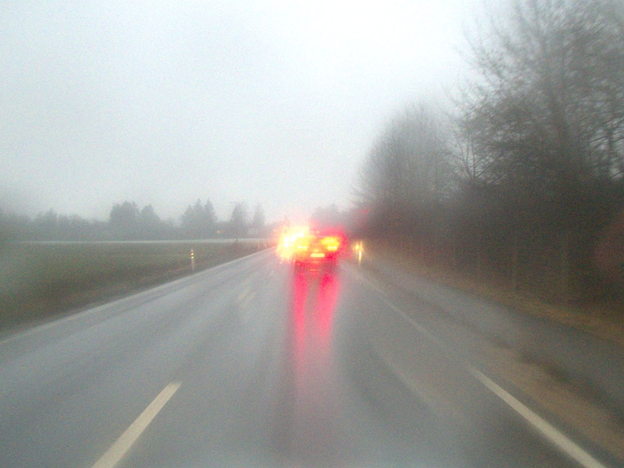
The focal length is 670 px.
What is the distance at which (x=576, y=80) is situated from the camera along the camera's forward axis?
17847mm

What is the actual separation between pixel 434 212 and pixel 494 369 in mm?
35190

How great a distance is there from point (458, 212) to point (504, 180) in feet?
56.2

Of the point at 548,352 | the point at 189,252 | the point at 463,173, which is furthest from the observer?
the point at 189,252

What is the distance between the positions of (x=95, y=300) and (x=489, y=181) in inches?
464

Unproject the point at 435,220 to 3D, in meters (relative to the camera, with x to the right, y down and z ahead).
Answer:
(7.95, -0.86, 43.24)

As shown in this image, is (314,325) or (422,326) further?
(314,325)

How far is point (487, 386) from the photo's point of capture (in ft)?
22.5

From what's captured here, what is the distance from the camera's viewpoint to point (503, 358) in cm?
950

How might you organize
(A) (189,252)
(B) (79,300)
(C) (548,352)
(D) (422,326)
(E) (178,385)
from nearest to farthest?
1. (E) (178,385)
2. (C) (548,352)
3. (D) (422,326)
4. (B) (79,300)
5. (A) (189,252)

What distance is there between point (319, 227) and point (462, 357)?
15.8 m

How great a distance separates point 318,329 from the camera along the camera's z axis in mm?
24052

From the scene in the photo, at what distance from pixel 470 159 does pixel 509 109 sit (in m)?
2.07

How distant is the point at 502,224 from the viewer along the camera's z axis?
85.9ft

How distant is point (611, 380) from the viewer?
8.07 m

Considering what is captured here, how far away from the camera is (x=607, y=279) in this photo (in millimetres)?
18599

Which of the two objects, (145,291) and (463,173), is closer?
(145,291)

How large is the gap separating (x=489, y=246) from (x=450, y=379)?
24.3 m

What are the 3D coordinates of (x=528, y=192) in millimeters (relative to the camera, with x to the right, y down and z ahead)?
(7741, -1410, 23968)

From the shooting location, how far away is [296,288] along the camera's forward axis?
2427 cm

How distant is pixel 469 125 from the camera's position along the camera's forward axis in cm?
1923

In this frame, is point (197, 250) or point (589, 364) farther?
point (197, 250)

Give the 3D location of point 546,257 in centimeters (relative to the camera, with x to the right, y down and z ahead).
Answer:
(744, 71, 2137)
